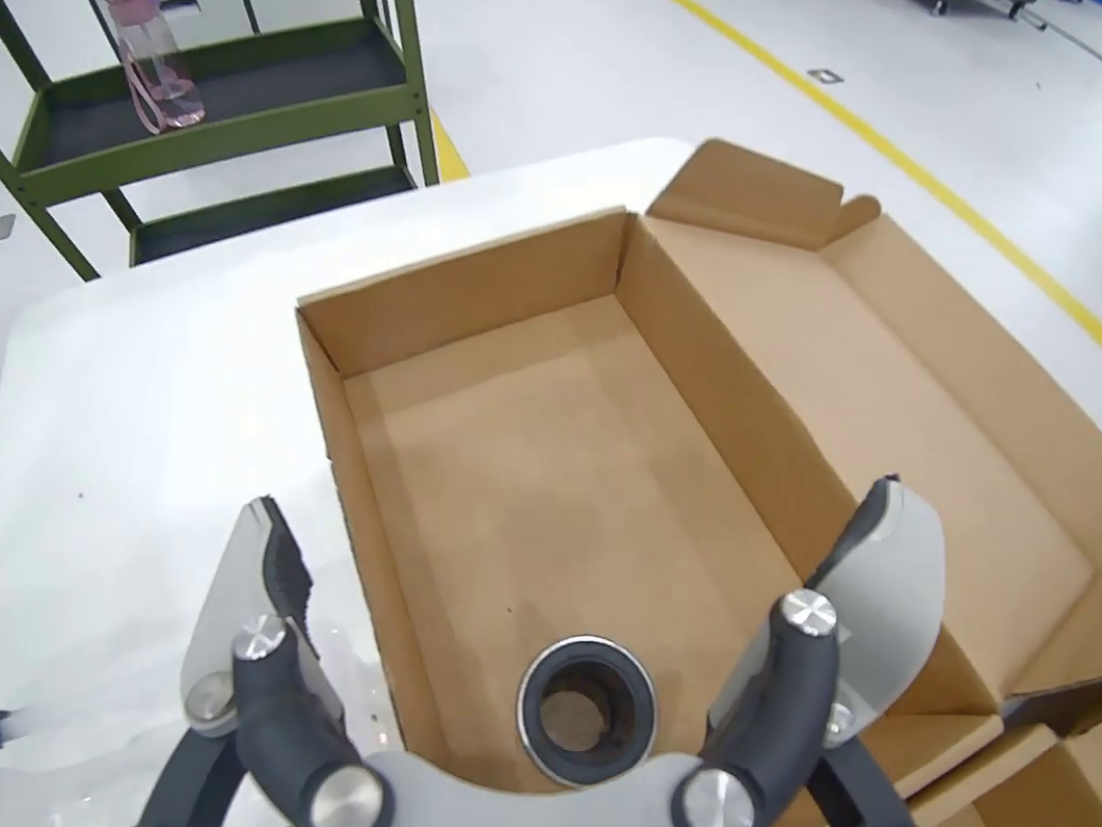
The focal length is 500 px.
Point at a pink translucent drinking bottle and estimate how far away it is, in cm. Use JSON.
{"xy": [163, 90], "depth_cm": 79.2}
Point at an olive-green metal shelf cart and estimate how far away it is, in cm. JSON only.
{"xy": [269, 90], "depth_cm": 86.8}
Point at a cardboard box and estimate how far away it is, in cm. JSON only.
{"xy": [616, 426], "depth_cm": 31.0}
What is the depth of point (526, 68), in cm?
178.7
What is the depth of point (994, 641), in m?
0.192
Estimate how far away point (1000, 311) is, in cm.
121.7
